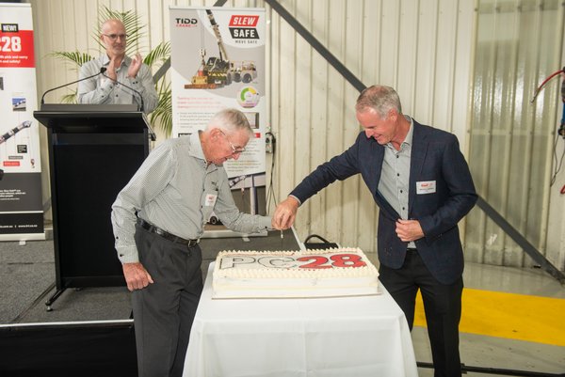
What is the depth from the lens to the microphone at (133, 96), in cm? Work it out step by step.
Edges: (102, 66), (144, 106)
Real size across the line of sight ≈ 38.1 cm
Apparent size = sqrt((144 - 102)^2 + (106 - 66)^2) = 58 px
Focal length ≈ 470 px
Distance from the camera = focal length * real size / apparent size = 470 * 38.1 / 58 = 308.7 cm
